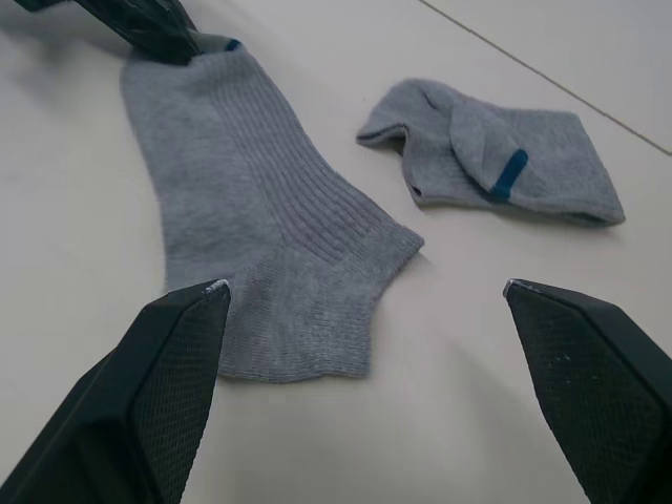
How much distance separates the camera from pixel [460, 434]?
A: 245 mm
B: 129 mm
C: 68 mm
B: 129 mm
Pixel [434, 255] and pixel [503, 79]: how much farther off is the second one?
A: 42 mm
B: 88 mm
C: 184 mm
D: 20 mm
B: 88 mm
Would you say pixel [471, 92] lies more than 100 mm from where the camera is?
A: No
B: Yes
B: Yes
